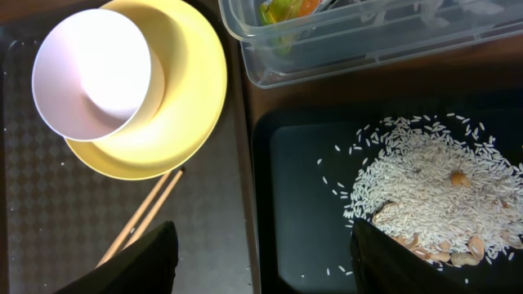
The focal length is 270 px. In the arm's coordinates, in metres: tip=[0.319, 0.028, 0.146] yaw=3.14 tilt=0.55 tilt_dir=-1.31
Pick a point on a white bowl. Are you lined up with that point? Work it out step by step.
White bowl: pixel (99, 82)
Going straight down, the gripper lands at: (286, 200)
Gap right in the image ≈ -0.196 m
Gap up in the image ≈ 0.120 m
Image right, in the arm's axes = (cos(yaw), sin(yaw)) = (cos(3.14), sin(3.14)) = (-1.000, 0.002)
Image up, in the arm's axes = (-sin(yaw), cos(yaw)) = (-0.002, -1.000)
Move = gap right · image right + gap up · image up = -0.196 · (-1.000, 0.002) + 0.120 · (-0.002, -1.000) = (0.196, -0.120) m
Target = tip + move = (0.319, 0.028) + (0.196, -0.120) = (0.515, -0.092) m
Length of the move = √(0.196² + (-0.120)²) = 0.230 m
Lined up (within 0.02 m)? 0.230 ≥ 0.02, so no
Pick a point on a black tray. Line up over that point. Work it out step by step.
Black tray: pixel (304, 233)
Going straight down, the gripper lands at: (286, 200)
Gap right in the image ≈ 0.016 m
Gap up in the image ≈ -0.030 m
Image right, in the arm's axes = (cos(yaw), sin(yaw)) = (cos(3.14), sin(3.14)) = (-1.000, 0.002)
Image up, in the arm's axes = (-sin(yaw), cos(yaw)) = (-0.002, -1.000)
Move = gap right · image right + gap up · image up = 0.016 · (-1.000, 0.002) + (-0.030) · (-0.002, -1.000) = (-0.016, 0.030) m
Target = tip + move = (0.319, 0.028) + (-0.016, 0.030) = (0.303, 0.058) m
Length of the move = √((-0.016)² + 0.030²) = 0.034 m
Already lined up (within 0.02 m)? 0.034 ≥ 0.02, so no
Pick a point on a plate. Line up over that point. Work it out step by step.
Plate: pixel (135, 155)
Going straight down, the gripper lands at: (286, 200)
Gap right in the image ≈ -0.154 m
Gap up in the image ≈ 0.043 m
Image right, in the arm's axes = (cos(yaw), sin(yaw)) = (cos(3.14), sin(3.14)) = (-1.000, 0.002)
Image up, in the arm's axes = (-sin(yaw), cos(yaw)) = (-0.002, -1.000)
Move = gap right · image right + gap up · image up = -0.154 · (-1.000, 0.002) + 0.043 · (-0.002, -1.000) = (0.154, -0.043) m
Target = tip + move = (0.319, 0.028) + (0.154, -0.043) = (0.473, -0.015) m
Length of the move = √(0.154² + (-0.043)²) = 0.160 m
Already lined up (within 0.02 m)? 0.160 ≥ 0.02, so no
